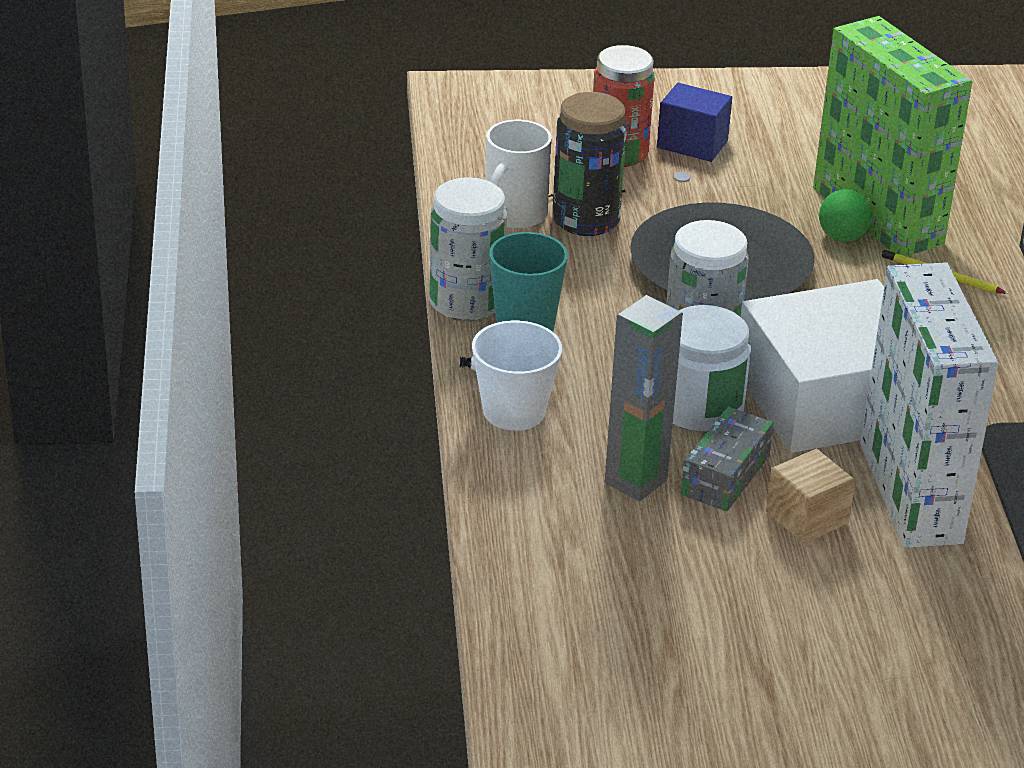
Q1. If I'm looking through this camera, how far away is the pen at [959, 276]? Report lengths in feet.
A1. Approx. 8.2ft.

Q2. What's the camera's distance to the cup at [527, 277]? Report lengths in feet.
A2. Approx. 7.6ft.

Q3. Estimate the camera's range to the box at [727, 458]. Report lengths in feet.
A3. Approx. 7.2ft.

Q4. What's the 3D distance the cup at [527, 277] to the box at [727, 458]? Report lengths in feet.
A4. Approx. 0.9ft.

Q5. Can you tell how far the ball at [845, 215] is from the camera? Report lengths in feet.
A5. Approx. 8.3ft.

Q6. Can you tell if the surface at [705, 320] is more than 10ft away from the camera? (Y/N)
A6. N.

